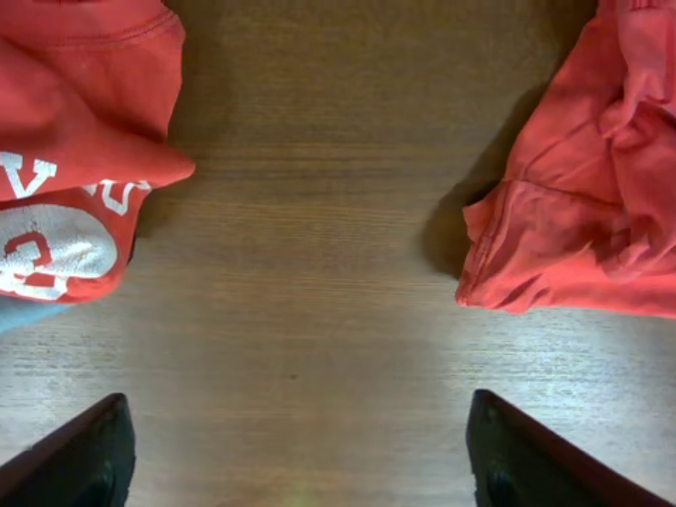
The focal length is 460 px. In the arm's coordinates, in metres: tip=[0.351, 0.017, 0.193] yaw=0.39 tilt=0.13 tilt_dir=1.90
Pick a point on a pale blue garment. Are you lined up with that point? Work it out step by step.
Pale blue garment: at (0, 314)
Going straight down, the gripper lands at: (301, 203)
Error right in the picture ≈ -0.158 m
Error up in the picture ≈ -0.046 m
Picture right, in the arm's axes = (cos(yaw), sin(yaw)) = (cos(0.39), sin(0.39)) = (0.925, 0.380)
Picture up, in the arm's axes = (-sin(yaw), cos(yaw)) = (-0.380, 0.925)
Move = error right × picture right + error up × picture up = -0.158 × (0.925, 0.380) + (-0.046) × (-0.380, 0.925) = (-0.129, -0.103) m
Target = tip + move = (0.351, 0.017) + (-0.129, -0.103) = (0.222, -0.086) m
Length of the move = √((-0.129)² + (-0.103)²) = 0.165 m
Lined up (within 0.02 m)? 0.165 ≥ 0.02, so no
